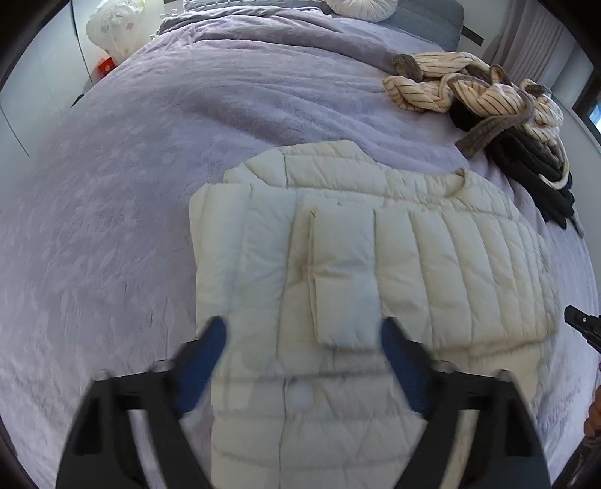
### How far apart, point to point, are pixel <354, 358> and pixel <271, 153>? Report lengths in cm.
22 centimetres

### Any cream quilted puffer jacket in view? Answer yes or no.
yes

### Give an estimate of the distance between pixel <302, 293> and pixel <447, 299>. Report lengths in cm.
13 centimetres

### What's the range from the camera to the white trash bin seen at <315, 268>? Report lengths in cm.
not in this picture

### What's the camera's distance to the lilac bedspread seen at <112, 225>? Report lengths in cm.
21 centimetres

